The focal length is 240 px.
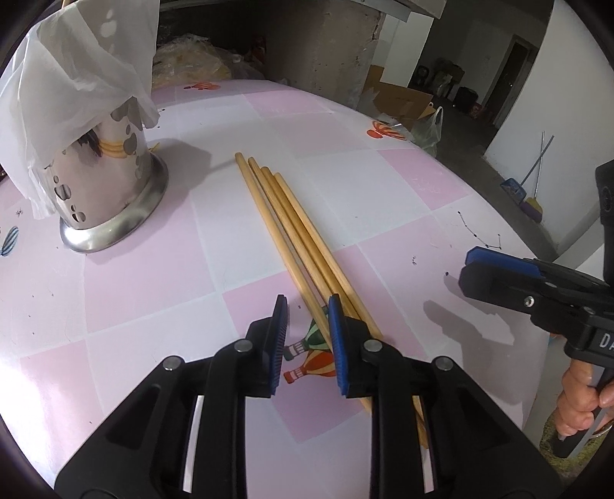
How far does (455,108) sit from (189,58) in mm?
4289

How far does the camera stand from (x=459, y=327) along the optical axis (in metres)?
0.141

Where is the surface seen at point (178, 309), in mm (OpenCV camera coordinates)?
(-74, 37, 116)

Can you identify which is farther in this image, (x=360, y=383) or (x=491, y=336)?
(x=491, y=336)

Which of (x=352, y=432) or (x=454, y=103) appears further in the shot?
(x=454, y=103)

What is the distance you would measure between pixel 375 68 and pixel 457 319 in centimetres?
119.9

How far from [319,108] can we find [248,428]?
1.153 feet

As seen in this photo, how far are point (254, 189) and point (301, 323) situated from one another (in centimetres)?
10.4

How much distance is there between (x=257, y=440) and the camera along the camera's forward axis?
85 millimetres

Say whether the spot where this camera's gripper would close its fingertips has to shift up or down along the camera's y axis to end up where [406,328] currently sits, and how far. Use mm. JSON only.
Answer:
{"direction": "down", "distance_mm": 19}

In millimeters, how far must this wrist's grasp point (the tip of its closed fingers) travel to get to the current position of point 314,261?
30

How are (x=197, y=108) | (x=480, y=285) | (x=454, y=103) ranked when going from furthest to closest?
(x=454, y=103) > (x=197, y=108) > (x=480, y=285)

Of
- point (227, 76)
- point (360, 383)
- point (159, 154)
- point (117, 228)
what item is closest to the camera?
point (360, 383)

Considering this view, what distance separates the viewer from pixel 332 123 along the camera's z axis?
0.894 ft

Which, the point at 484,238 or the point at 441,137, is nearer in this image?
the point at 484,238

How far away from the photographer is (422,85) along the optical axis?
3077 mm

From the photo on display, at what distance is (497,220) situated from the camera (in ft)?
0.771

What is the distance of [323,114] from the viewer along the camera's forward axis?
0.930ft

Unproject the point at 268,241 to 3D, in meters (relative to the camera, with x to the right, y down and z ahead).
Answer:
(-0.026, -0.002, 0.154)

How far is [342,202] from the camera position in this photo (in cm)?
18.9

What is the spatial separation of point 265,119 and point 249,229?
16.6 cm

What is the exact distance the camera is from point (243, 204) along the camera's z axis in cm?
16.8

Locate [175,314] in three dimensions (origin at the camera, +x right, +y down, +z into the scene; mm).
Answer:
(-75, 40, 114)

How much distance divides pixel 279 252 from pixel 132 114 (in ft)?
0.451

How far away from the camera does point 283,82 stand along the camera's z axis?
41.4 centimetres

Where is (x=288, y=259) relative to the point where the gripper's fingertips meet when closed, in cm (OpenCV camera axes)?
(-1.3, -2.5, 1.5)

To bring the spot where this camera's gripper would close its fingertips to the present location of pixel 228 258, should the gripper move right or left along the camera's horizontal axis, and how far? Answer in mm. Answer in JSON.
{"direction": "left", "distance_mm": 50}
